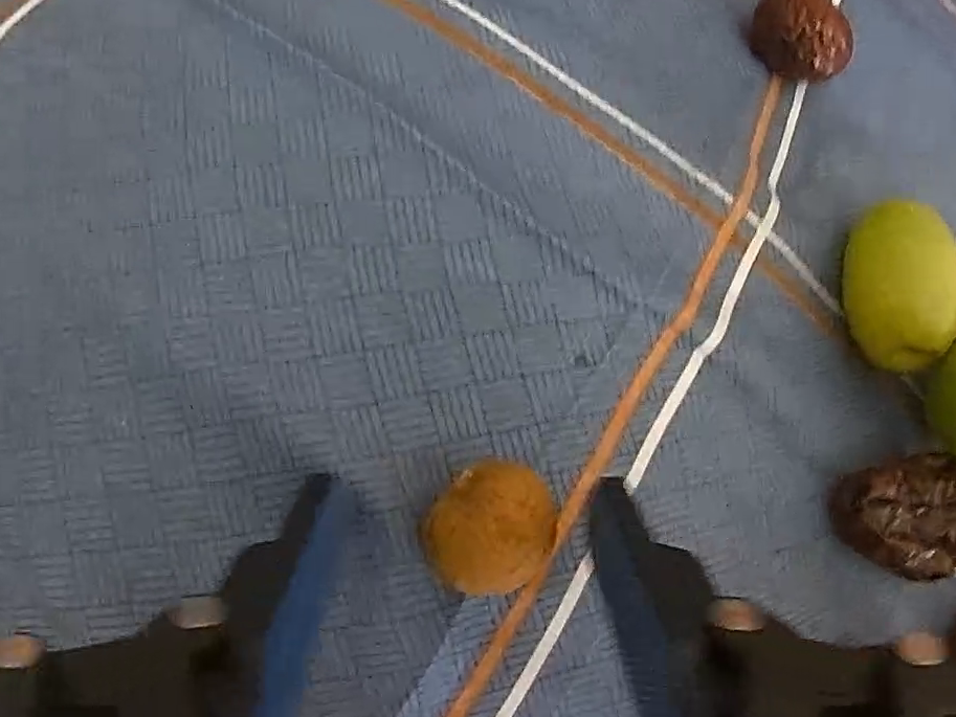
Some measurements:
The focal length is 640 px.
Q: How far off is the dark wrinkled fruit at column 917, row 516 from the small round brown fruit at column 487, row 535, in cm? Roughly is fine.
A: I get 11 centimeters.
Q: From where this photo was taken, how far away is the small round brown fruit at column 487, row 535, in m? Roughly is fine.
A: The depth is 0.11 meters.
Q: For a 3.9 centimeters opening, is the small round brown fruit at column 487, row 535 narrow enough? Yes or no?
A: yes
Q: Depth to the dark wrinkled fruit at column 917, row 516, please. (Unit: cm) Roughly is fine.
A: Roughly 13 centimeters from the viewpoint.
